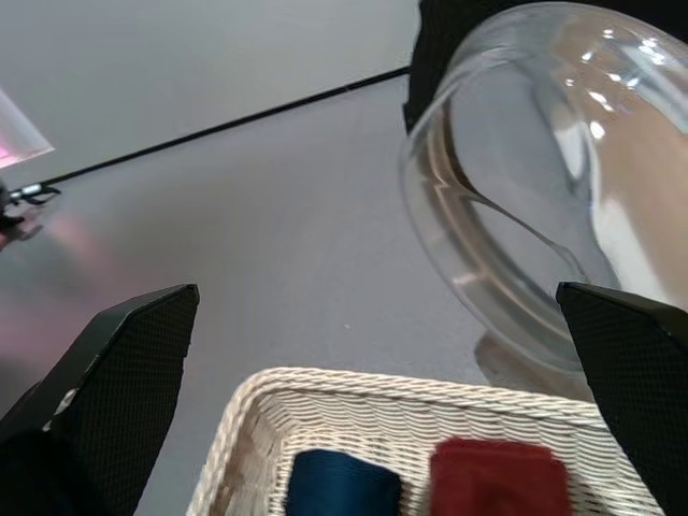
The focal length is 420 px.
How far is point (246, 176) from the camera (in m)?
1.555
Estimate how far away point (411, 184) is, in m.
0.386
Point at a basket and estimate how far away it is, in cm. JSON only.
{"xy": [385, 419], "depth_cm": 31.4}
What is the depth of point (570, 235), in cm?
29.5
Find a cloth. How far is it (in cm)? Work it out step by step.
Location: (478, 477)
Endpoints: (431, 476), (565, 476)
Size in pixels = 565 - 431 = 134 px
Real size ≈ 8.6 cm
Depth = focal length · real size / size in pixels = 420 · 8.6 / 134 = 27.0 cm
